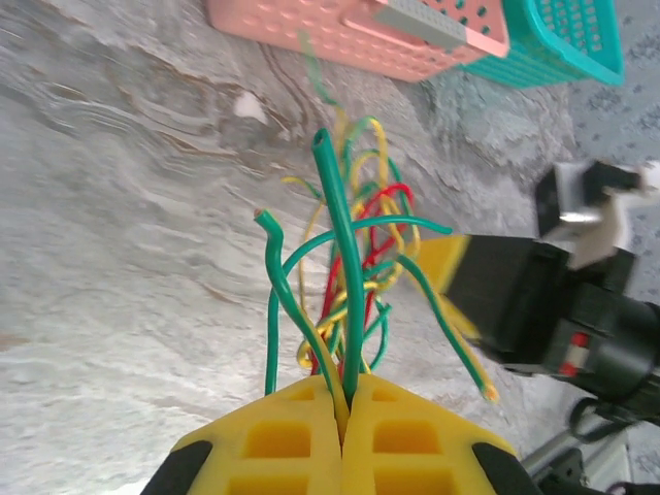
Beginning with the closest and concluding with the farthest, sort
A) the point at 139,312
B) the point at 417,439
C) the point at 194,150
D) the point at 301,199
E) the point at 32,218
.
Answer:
the point at 417,439
the point at 32,218
the point at 139,312
the point at 194,150
the point at 301,199

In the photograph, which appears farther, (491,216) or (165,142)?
(491,216)

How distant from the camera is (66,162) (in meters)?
0.175

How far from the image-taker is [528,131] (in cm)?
51.6

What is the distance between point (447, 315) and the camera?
0.225 metres

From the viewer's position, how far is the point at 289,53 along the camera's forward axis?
0.872ft

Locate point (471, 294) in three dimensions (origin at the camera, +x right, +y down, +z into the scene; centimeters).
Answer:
(7.2, 2.4, 21.2)

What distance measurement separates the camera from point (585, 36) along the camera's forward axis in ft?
1.508

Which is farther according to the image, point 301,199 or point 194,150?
point 301,199

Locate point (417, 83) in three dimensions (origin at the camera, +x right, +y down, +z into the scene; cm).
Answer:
(7.4, -14.9, 36.3)

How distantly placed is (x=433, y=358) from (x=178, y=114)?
0.840ft

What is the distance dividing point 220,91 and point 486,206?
295mm

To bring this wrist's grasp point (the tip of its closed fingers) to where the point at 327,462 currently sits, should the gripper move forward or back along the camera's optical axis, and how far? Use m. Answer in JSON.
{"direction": "back", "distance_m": 0.034}

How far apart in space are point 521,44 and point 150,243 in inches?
12.28

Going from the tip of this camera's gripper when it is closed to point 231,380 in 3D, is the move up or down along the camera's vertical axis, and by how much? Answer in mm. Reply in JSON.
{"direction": "down", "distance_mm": 35}

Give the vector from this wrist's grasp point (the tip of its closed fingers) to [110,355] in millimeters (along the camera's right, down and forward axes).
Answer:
(-101, 12, 85)

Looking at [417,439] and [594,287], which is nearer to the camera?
[417,439]

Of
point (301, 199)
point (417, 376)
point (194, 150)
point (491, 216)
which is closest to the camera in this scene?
point (194, 150)

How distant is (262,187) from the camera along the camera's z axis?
0.790 feet

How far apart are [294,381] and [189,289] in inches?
3.28

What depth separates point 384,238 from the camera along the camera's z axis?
11.99 inches

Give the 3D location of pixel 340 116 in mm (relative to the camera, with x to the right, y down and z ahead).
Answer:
(4, -95, 291)

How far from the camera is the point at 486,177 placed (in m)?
0.425

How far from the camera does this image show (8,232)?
0.159 metres

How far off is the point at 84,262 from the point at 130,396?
0.063 metres

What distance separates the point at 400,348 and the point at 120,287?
199mm

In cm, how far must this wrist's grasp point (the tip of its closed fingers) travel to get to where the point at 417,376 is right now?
23.8
